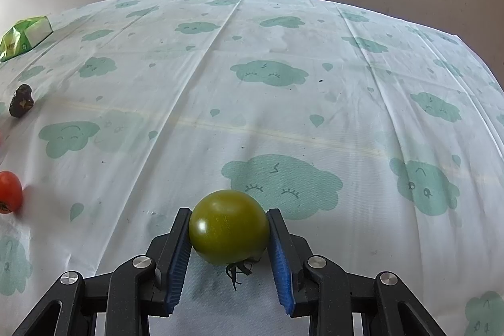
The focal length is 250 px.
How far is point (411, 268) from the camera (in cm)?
10.0
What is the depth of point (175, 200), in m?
0.14
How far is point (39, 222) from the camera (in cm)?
13.1
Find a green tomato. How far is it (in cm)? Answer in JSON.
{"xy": [227, 222], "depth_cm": 9.9}
